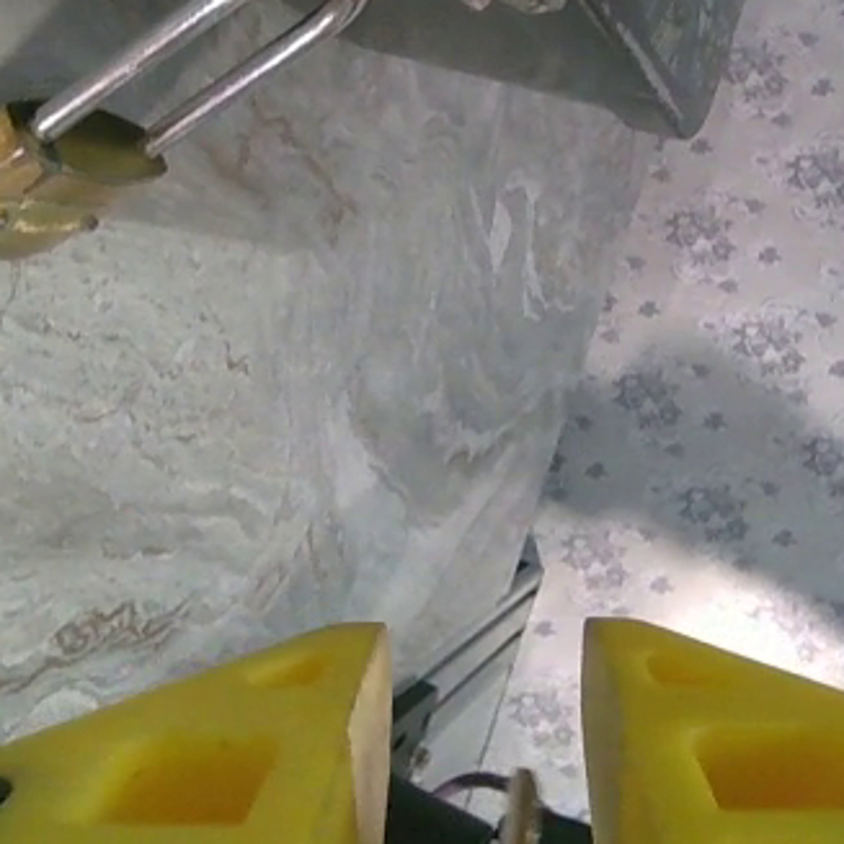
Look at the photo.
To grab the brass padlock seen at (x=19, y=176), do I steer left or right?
left
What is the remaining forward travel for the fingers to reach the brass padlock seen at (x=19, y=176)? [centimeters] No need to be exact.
6
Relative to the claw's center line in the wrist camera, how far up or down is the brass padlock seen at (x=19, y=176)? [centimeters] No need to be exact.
up: 3
